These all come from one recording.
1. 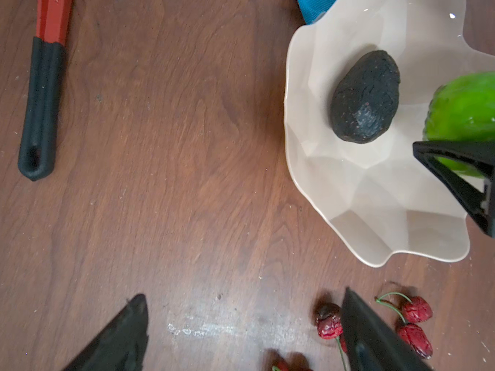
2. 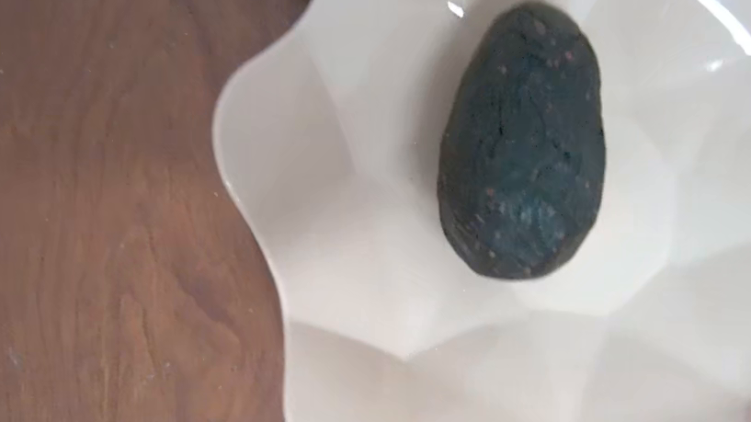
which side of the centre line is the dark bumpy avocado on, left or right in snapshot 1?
Right.
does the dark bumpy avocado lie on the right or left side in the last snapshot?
Right.
